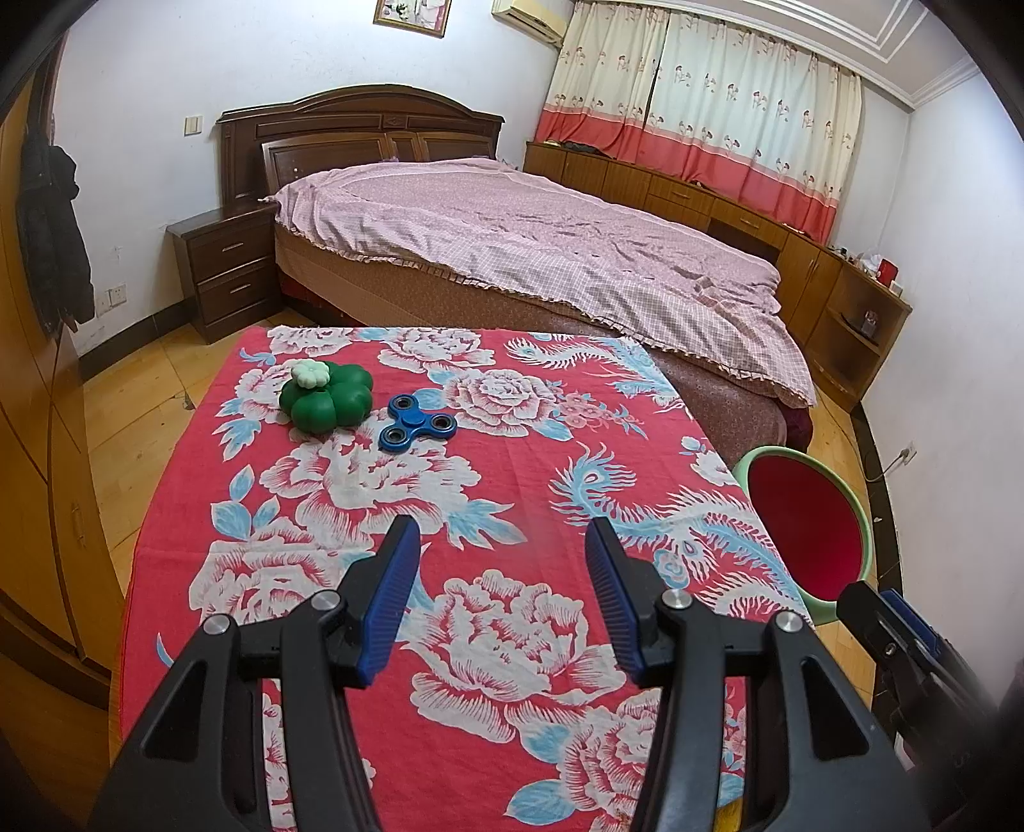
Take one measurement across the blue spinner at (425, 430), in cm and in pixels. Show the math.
True size ≈ 5.4 cm
Edges: (394, 421), (450, 437)
Apparent size = √((450 - 394)² + (437 - 421)²) = 58 px
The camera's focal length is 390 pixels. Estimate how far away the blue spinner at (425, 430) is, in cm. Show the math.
Depth = focal length · true size / apparent size = 390 · 5.4 / 58 = 36.3 cm
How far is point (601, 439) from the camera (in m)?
0.385
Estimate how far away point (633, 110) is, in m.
2.362
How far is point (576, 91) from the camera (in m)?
2.462
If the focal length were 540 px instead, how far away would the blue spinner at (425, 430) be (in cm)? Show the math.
Depth = focal length · true size / apparent size = 540 · 5.4 / 58 = 50.3 cm
